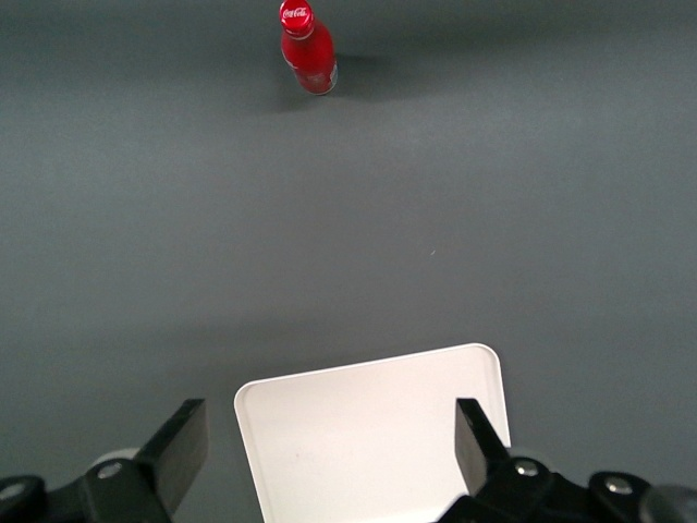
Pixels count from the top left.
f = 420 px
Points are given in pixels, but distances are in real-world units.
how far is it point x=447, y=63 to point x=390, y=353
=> Going straight from point x=447, y=63 to point x=390, y=353 covers 38.7 cm.
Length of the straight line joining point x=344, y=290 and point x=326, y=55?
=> The distance from point x=344, y=290 to point x=326, y=55 is 28.8 cm.
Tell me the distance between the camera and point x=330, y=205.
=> The z-distance from the camera to point x=330, y=205 is 55.3 cm.
